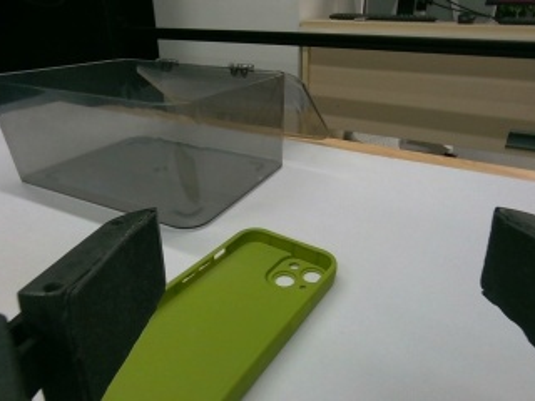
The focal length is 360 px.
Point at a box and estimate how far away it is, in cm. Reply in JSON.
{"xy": [139, 137], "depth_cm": 25.7}
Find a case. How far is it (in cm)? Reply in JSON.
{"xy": [231, 321], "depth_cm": 19.8}
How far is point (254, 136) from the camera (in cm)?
32.5
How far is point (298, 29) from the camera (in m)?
1.389
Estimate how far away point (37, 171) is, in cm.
33.3
